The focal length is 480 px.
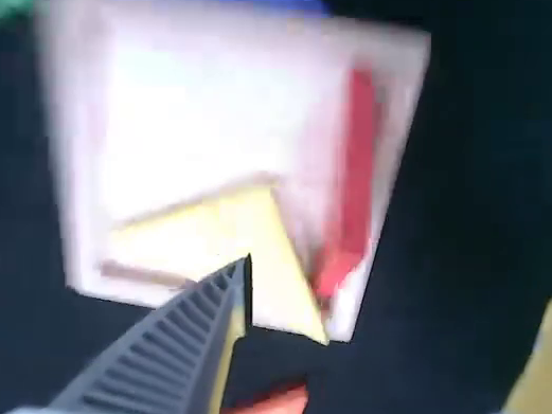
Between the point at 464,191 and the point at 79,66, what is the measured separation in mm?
150

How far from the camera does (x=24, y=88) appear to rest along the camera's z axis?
0.177 m

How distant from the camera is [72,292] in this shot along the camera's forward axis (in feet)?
0.716

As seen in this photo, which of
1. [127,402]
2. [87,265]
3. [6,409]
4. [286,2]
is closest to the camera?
[127,402]

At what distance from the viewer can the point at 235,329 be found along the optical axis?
113 mm

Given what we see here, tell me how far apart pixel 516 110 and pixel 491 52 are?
2.3cm

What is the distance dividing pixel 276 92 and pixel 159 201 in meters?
0.064

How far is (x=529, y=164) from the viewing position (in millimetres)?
180

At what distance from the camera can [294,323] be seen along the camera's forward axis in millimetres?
216

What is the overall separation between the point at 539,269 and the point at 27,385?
0.816 ft

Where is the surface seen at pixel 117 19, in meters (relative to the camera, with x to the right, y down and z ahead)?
(-0.054, -0.064, 0.164)

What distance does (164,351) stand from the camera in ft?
0.305

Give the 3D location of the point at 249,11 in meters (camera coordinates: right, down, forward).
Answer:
(-0.009, -0.065, 0.160)

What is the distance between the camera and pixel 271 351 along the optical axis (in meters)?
0.227

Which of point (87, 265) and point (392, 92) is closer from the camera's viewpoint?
point (392, 92)

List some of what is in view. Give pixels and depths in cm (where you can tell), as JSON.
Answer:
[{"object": "yellow triangle", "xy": [256, 247]}, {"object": "square wooden tray", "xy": [192, 109], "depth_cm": 17.8}]

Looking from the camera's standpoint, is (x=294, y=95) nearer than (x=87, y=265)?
Yes

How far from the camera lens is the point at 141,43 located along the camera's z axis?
0.168 meters
